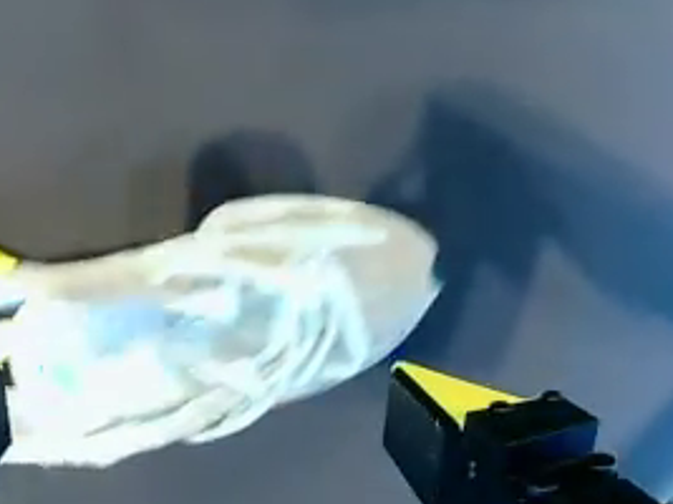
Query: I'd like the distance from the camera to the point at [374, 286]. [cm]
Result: 24.7 cm
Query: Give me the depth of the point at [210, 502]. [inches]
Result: 12.1 in
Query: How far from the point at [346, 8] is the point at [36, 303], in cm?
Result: 24.1 cm
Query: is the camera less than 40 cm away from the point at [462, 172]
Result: Yes
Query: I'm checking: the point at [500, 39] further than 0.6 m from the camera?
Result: No
